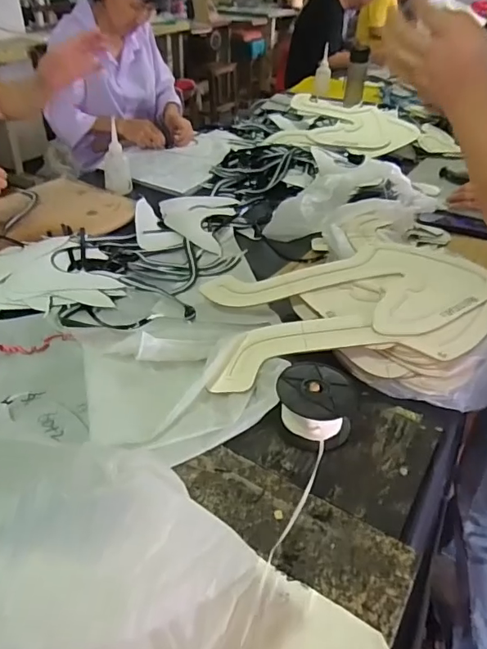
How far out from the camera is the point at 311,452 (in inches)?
23.13

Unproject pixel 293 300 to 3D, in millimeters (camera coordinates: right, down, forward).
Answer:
(82, -39, 793)

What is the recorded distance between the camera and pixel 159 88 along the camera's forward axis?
150.0 centimetres

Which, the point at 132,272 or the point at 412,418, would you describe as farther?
the point at 132,272

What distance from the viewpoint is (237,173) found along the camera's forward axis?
4.243ft

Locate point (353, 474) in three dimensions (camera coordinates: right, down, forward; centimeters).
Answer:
(12.6, 17.2, 56.0)

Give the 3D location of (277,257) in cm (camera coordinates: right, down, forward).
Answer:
(7.0, -14.1, 101.5)

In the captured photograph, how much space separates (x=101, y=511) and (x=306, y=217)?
31.39 inches

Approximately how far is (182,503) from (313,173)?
1070 mm

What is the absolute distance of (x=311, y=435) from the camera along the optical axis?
0.577 m

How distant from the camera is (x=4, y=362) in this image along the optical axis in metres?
0.706

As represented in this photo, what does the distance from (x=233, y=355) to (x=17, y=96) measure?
855mm

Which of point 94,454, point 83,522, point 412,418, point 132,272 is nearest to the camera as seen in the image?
point 83,522

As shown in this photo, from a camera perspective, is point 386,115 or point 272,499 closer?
point 272,499

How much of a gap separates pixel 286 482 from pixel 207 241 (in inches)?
23.86

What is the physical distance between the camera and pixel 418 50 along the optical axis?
0.530 metres

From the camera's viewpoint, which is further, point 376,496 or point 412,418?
point 412,418

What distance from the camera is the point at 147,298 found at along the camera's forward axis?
0.849 metres

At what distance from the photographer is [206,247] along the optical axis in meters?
1.004

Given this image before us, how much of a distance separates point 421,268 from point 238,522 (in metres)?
0.505

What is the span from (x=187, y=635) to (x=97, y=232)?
808mm

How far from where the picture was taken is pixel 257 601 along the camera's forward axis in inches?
16.86

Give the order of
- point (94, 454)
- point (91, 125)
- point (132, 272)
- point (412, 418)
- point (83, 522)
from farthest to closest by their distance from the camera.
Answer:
point (91, 125), point (132, 272), point (412, 418), point (94, 454), point (83, 522)
